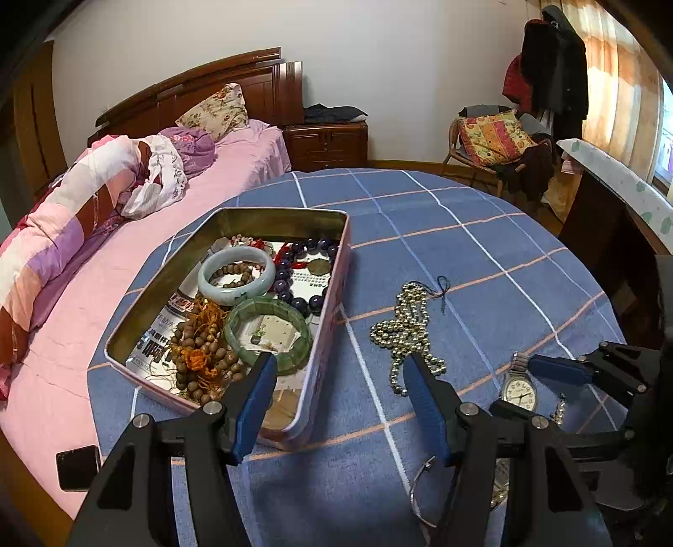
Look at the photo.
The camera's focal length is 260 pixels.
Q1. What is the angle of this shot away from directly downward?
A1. 46°

